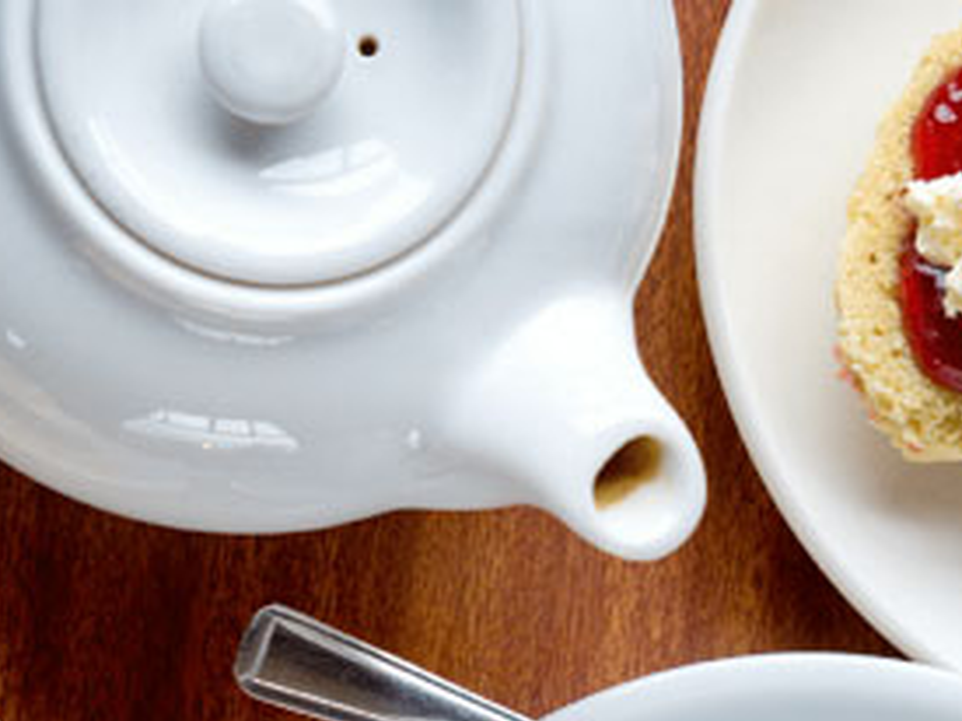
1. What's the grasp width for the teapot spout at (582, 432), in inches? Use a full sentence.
The physical width of the teapot spout at (582, 432) comes out to 0.8 inches.
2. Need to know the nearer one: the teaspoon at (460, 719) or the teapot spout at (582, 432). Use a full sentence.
The nearer to the camera, of the teaspoon at (460, 719) and the teapot spout at (582, 432), is the teapot spout.
